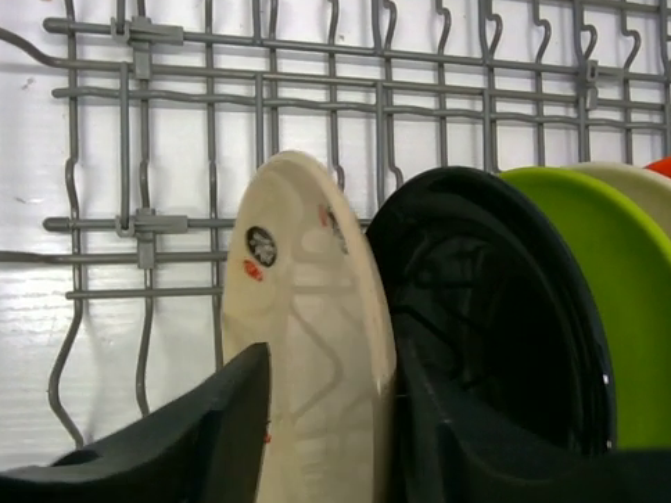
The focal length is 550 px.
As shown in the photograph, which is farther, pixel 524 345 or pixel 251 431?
pixel 524 345

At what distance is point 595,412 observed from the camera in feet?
0.430

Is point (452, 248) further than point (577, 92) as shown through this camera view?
No

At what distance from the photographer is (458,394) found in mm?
101

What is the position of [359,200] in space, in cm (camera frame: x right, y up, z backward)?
(1.2, 2.5, -26.7)

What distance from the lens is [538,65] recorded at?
0.966 feet

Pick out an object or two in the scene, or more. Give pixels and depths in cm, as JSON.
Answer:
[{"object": "black plate", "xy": [502, 348], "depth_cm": 16.4}, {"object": "lime green plate", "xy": [648, 334], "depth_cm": 15.4}]

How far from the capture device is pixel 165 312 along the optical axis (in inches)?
9.54

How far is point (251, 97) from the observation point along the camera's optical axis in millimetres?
257

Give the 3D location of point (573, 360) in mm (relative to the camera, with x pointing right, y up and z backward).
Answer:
(61, -28, -136)

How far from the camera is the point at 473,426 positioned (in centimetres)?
8.5

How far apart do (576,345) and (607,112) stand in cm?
22.0

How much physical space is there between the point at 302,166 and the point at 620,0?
0.258 metres

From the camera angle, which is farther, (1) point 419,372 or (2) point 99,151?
(2) point 99,151

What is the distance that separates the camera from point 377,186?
269 millimetres

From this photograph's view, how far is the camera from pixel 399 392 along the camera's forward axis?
12.4 cm

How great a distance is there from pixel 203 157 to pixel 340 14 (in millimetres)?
99

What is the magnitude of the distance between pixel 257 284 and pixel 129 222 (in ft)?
0.239
